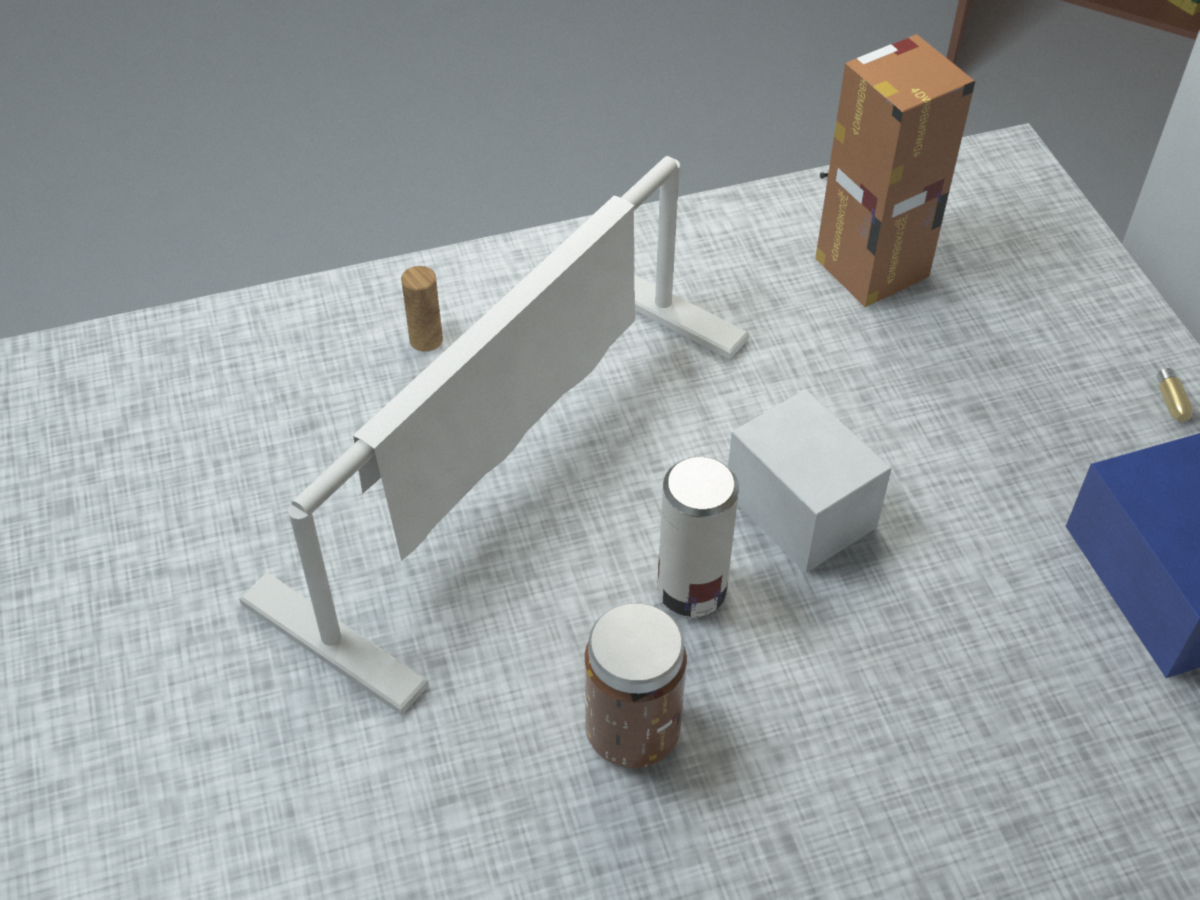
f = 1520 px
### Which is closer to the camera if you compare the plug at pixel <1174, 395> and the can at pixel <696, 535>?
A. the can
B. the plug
A

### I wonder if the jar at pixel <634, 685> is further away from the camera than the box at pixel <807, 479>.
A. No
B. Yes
A

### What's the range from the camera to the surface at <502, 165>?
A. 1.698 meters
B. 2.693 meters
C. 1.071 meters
B

